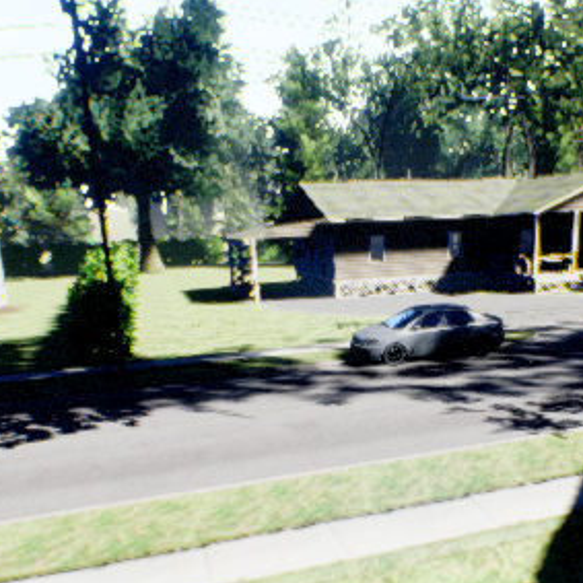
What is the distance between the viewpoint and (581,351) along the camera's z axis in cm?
2023

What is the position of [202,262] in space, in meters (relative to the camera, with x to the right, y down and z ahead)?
(-9.88, -2.86, 80.49)

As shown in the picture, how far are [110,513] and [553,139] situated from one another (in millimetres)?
70238

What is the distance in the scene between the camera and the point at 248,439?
13.7 meters

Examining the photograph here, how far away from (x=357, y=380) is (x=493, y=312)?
46.3 feet

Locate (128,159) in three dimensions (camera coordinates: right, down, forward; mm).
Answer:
(-14096, -11265, 64278)

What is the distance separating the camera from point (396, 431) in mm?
13546

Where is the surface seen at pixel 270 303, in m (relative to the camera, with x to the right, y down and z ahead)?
(-1.00, 0.87, 38.08)

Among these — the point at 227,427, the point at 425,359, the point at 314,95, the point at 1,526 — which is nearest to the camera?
the point at 1,526

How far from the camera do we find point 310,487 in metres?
10.6

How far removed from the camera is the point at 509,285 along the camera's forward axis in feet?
137

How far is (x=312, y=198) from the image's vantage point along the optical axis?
1576 inches

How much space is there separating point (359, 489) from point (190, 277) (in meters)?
52.8

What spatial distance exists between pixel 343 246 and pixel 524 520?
30.2 meters

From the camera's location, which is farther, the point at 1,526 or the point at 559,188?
the point at 559,188

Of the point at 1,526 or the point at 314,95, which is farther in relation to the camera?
the point at 314,95

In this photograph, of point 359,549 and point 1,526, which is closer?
point 359,549

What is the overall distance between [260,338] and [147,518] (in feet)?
54.2

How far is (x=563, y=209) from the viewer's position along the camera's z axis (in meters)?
35.7

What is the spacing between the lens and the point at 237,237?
4035 centimetres

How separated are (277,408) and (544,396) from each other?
6591 millimetres

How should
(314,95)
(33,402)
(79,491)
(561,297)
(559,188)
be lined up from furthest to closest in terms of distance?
1. (314,95)
2. (559,188)
3. (561,297)
4. (33,402)
5. (79,491)

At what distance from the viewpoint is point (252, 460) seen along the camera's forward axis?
41.0ft
